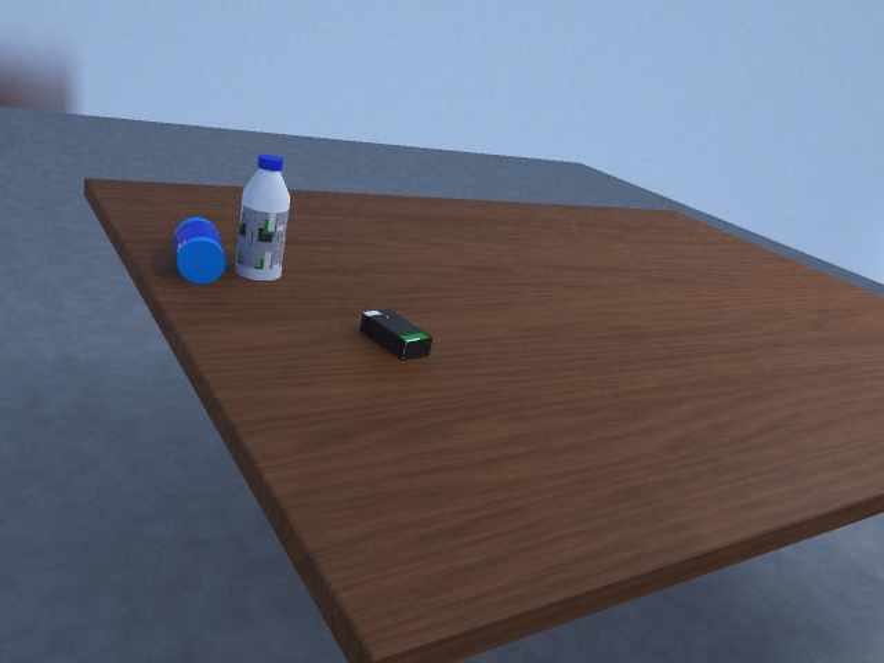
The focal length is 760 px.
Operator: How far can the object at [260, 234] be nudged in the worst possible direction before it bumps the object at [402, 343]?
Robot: 17 cm
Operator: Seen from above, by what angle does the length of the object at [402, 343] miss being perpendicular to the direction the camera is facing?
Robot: 48°
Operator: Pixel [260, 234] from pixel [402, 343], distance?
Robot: 25 cm
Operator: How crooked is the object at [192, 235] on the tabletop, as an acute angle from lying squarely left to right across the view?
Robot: 70°
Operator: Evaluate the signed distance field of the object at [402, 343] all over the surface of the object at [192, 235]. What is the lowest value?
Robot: 19 cm
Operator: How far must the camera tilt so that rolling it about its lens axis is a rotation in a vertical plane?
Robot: 22°
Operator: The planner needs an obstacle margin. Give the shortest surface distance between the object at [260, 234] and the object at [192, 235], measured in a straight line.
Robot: 2 cm
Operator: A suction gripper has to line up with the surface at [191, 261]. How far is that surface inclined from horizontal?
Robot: 90°
